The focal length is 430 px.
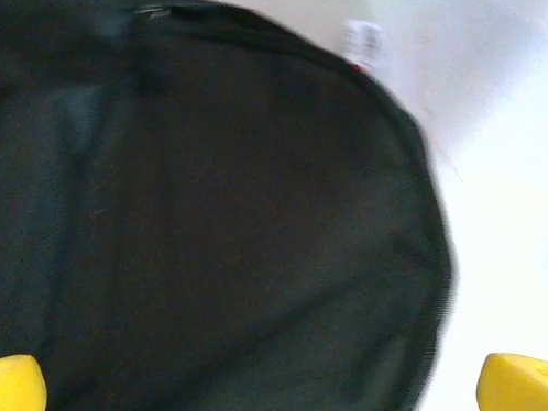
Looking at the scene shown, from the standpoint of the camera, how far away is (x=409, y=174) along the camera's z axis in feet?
0.83

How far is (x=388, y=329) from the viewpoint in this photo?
0.22m

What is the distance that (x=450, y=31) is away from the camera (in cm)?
41.2

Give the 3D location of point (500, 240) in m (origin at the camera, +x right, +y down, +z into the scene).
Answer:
(0.165, 0.025, 0.322)

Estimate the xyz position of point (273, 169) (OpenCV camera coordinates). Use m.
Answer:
(-0.001, -0.022, 0.267)

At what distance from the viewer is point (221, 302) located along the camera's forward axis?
226 millimetres

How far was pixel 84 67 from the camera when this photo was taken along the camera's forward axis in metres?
0.27

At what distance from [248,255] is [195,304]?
0.130 feet

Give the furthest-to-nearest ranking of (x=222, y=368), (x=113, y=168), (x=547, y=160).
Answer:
1. (x=547, y=160)
2. (x=113, y=168)
3. (x=222, y=368)

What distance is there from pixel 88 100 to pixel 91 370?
15.8cm

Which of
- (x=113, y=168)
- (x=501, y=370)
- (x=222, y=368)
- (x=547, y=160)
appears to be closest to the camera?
(x=501, y=370)

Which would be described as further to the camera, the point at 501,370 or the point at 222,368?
the point at 222,368

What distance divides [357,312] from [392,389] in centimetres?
4.0

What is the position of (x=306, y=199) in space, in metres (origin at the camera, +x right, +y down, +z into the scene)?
(0.019, -0.003, 0.256)

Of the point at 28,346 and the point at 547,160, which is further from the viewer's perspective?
the point at 547,160

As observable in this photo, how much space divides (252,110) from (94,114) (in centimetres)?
9.9

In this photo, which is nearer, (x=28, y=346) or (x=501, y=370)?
(x=501, y=370)

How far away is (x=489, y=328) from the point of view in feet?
0.96

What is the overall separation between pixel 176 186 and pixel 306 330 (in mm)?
114

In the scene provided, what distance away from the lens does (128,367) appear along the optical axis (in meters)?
0.21

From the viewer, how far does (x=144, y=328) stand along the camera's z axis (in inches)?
8.64

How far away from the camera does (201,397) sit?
197mm

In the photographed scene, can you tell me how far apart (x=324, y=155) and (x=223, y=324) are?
11.7cm
